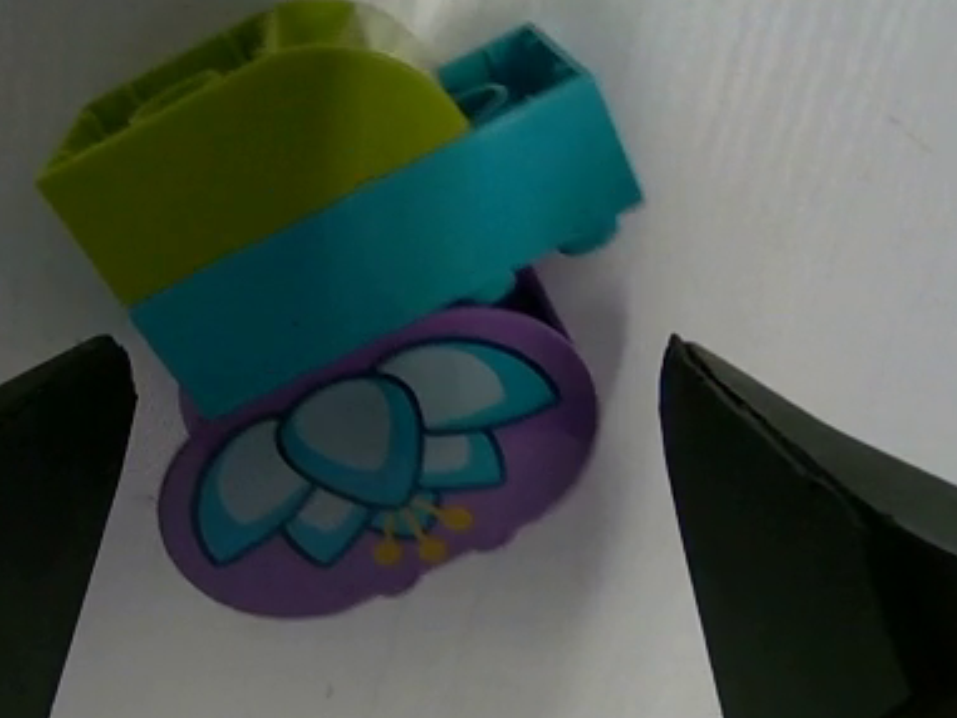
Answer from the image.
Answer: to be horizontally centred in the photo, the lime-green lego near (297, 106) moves right.
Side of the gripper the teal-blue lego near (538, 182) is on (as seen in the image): right
